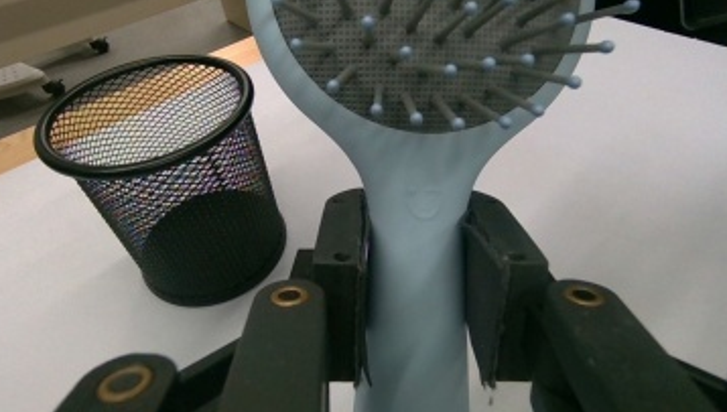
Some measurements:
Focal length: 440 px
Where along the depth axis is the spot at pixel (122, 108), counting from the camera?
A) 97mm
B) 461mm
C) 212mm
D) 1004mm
C
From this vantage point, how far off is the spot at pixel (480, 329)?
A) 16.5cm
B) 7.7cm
B
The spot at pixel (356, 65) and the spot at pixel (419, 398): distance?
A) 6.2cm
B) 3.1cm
A
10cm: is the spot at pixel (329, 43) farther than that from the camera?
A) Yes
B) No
B
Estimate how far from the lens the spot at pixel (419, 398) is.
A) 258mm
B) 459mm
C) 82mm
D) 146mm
C
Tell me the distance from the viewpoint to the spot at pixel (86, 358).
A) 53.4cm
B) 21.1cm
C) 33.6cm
B
